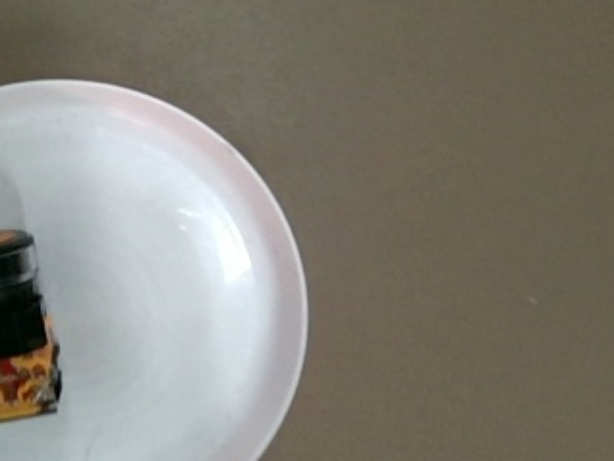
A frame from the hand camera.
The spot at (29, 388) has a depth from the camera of 25.8 cm.
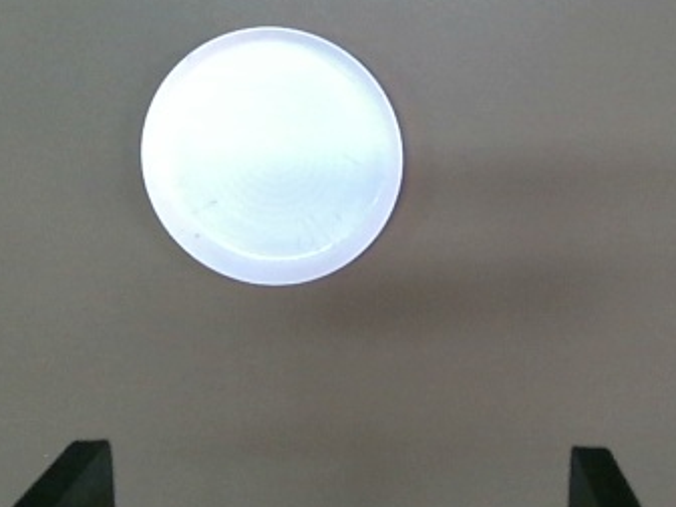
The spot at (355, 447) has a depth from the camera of 61.9 cm.
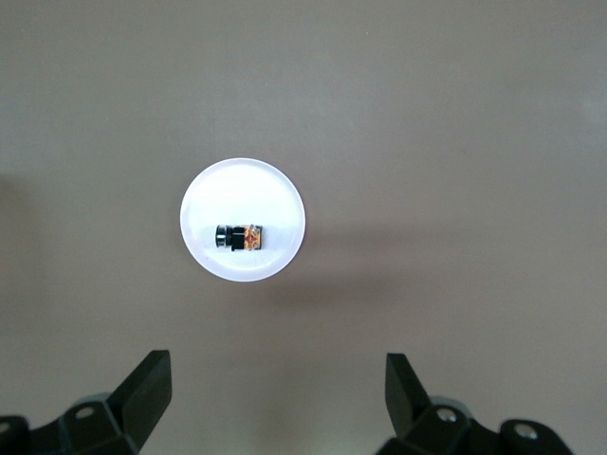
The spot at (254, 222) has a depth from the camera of 55.1 cm.
